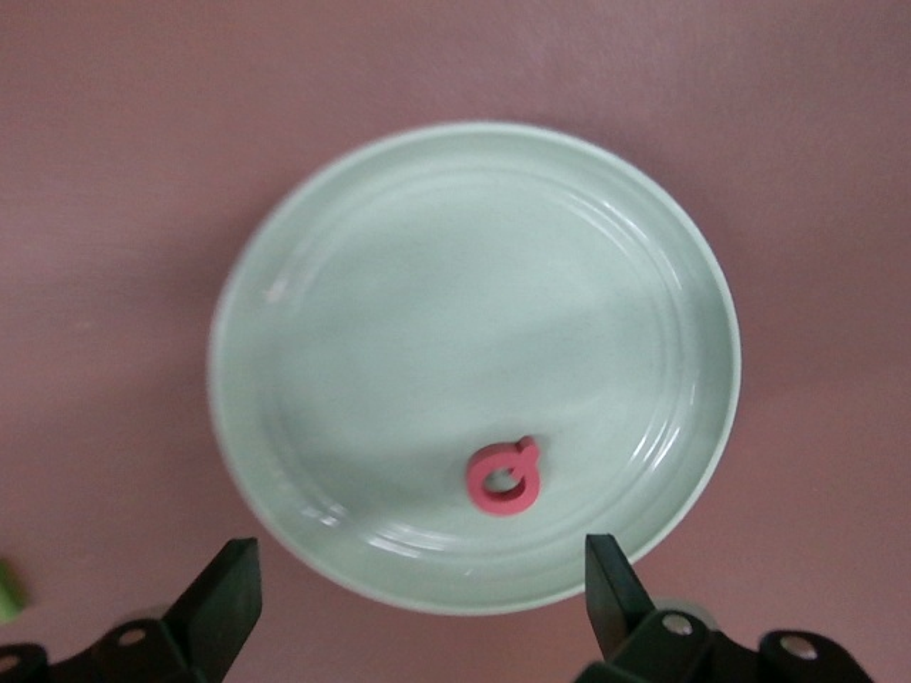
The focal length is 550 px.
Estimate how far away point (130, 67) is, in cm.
19.4
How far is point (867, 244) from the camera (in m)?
0.22
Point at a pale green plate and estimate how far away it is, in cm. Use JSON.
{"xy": [427, 285], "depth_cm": 21.4}
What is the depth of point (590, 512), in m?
0.24
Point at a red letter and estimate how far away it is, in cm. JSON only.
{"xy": [501, 474], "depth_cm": 23.8}
